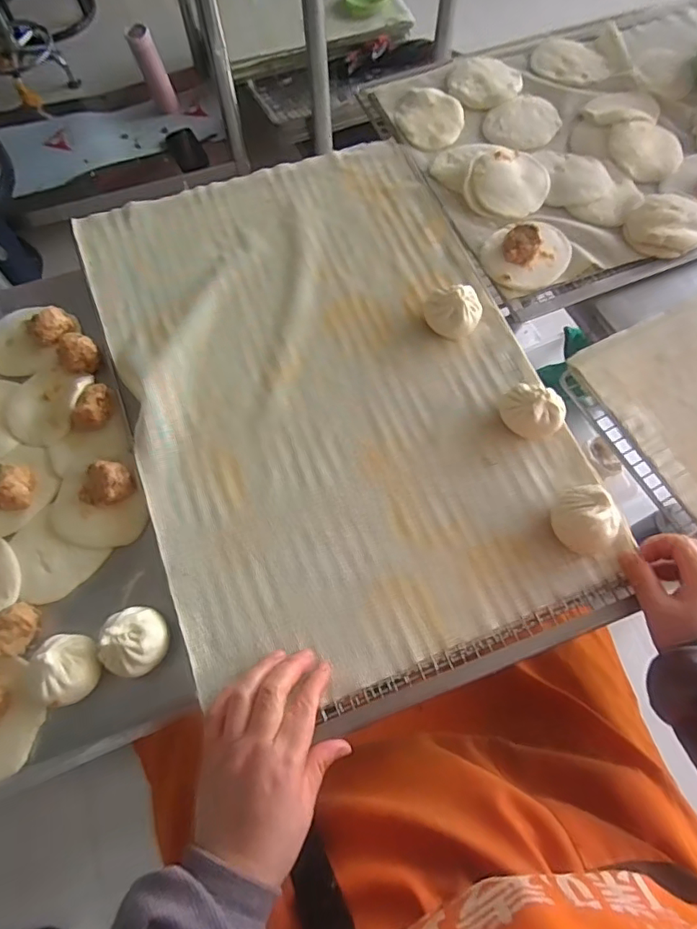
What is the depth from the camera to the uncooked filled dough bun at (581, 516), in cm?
46.1
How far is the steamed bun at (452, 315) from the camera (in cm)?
53.8
